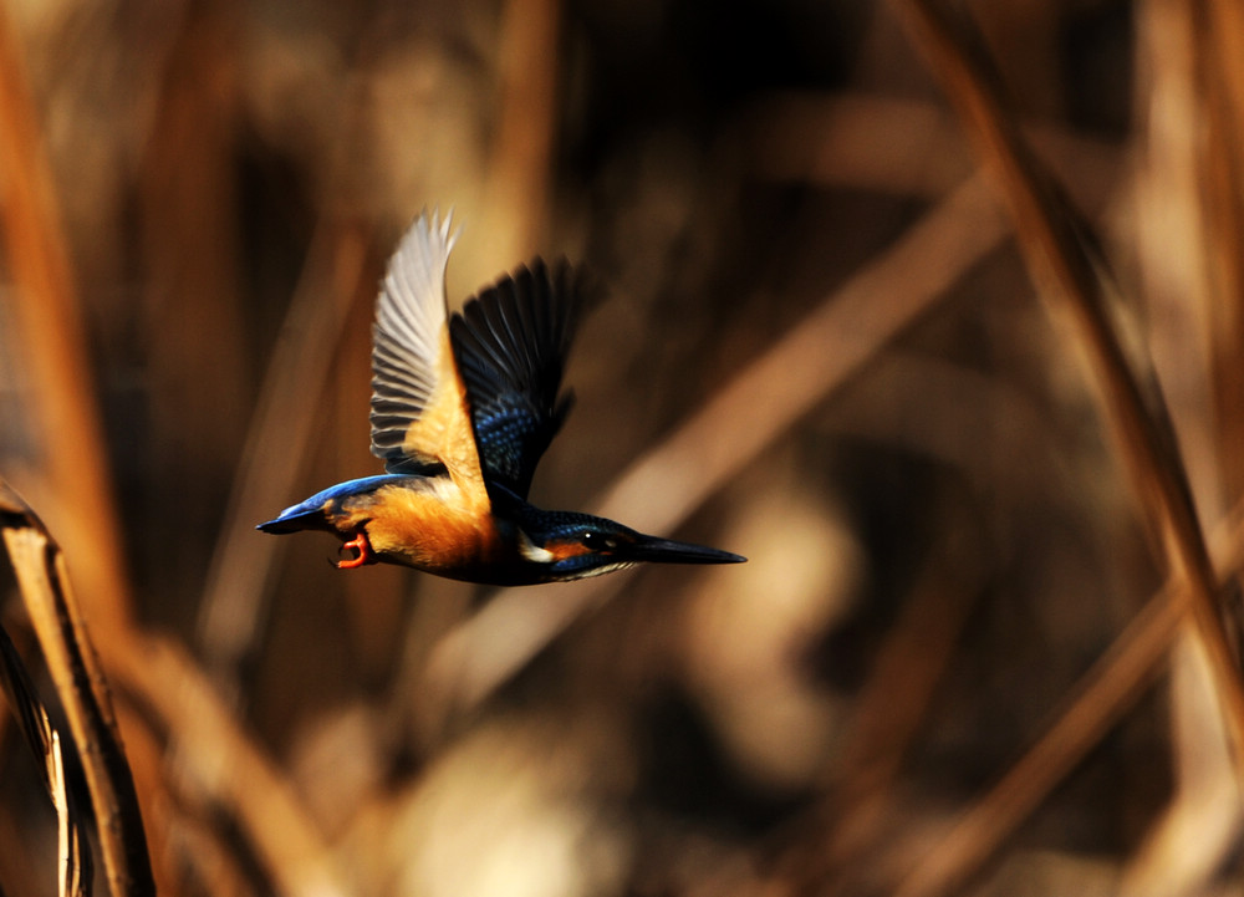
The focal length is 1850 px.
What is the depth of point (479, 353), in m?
0.339
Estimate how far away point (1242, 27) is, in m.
0.544
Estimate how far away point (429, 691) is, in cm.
78.2
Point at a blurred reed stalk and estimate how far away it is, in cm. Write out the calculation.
Location: (729, 437)
Endpoints: (431, 706), (988, 198)
Apparent span = √((988 - 431)² + (706 - 198)²) = 754 px
True span ≈ 32.0 cm
Distance from the camera = focal length × true span / apparent span = 1850 × 32.0 / 754 = 78.5 cm
